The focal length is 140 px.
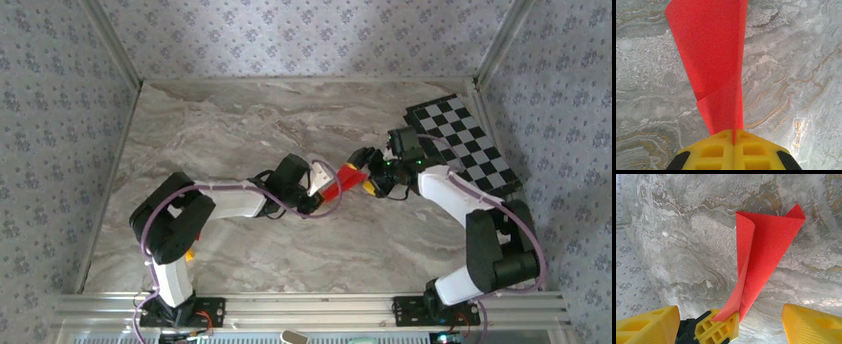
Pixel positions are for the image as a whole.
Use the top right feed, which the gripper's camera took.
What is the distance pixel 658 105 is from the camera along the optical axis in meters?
0.117

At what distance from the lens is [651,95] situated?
0.119 metres

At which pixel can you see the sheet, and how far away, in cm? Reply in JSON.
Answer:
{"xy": [718, 70], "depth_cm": 12.9}

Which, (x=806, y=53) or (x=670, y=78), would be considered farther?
(x=806, y=53)

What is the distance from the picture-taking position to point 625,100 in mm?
116

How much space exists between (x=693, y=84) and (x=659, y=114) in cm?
3.8

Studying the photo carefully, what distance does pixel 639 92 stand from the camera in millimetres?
119

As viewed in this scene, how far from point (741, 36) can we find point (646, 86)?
10.1 centimetres

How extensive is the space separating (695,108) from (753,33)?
9.5 centimetres

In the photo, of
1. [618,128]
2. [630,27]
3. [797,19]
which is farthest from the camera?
[797,19]

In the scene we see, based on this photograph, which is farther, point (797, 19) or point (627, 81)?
point (797, 19)

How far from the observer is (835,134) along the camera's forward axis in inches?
4.84

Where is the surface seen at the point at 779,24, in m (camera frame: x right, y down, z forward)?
(0.054, -0.068, 0.153)

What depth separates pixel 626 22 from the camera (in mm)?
137

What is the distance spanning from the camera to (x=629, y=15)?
0.140m

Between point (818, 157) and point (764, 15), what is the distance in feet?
0.489

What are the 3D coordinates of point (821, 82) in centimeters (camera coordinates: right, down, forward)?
(9.1, -0.2, 13.7)

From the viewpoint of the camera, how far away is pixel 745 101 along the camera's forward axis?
12.5 cm
